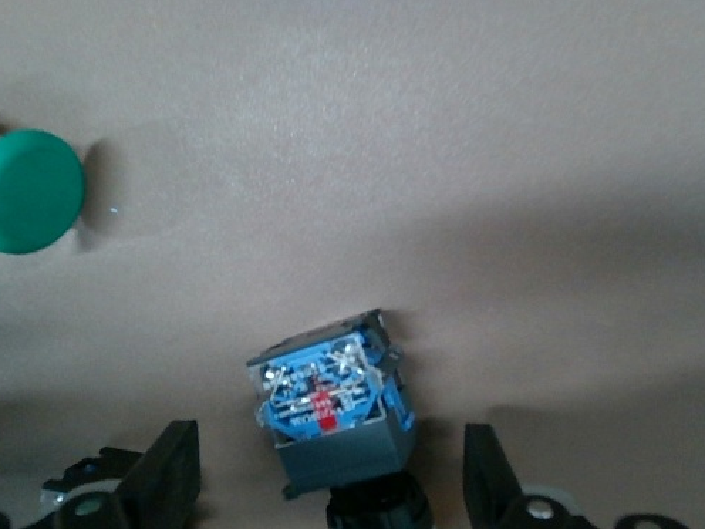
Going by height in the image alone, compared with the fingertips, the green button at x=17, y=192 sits higher.
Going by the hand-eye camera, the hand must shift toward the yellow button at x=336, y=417 up.
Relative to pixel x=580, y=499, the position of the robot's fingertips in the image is higher.
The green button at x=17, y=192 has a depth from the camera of 158 millimetres.
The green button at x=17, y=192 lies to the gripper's left.
